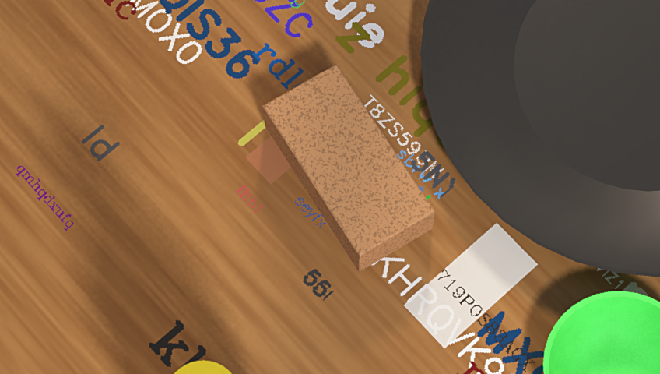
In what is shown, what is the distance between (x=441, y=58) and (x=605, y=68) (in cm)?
9.6

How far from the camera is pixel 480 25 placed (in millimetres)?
938

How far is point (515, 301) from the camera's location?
0.896 metres

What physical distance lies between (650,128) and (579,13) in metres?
0.081

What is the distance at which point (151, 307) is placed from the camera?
89.6 centimetres

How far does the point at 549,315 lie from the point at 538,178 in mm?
77

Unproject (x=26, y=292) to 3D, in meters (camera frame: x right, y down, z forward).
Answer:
(-0.168, 0.059, 0.900)

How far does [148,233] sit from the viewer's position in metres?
0.910

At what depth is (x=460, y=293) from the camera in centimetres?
89.7

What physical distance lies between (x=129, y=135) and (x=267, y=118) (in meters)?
0.084

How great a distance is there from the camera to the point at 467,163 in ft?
2.961

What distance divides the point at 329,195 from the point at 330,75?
7.0 centimetres

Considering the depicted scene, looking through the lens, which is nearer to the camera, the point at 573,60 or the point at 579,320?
the point at 579,320

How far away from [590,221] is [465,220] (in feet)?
0.227

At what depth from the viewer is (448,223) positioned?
2.988ft

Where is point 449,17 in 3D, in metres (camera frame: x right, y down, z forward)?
(0.069, -0.098, 0.934)

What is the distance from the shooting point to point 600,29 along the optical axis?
94.4cm

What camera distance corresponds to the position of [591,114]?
0.927 m

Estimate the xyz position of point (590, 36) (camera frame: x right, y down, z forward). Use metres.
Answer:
(0.152, -0.088, 0.943)
